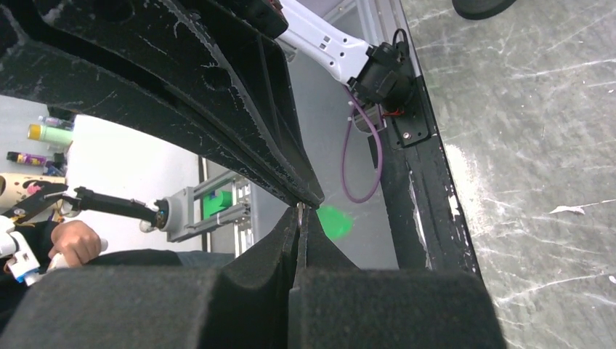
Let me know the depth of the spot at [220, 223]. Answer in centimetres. 88.1 centimetres
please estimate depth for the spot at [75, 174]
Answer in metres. 2.026 metres
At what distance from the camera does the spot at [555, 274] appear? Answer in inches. 15.1 inches
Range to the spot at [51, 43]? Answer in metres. 0.072 metres
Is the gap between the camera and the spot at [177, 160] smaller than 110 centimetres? no
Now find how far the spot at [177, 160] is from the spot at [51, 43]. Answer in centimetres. 269.7 centimetres
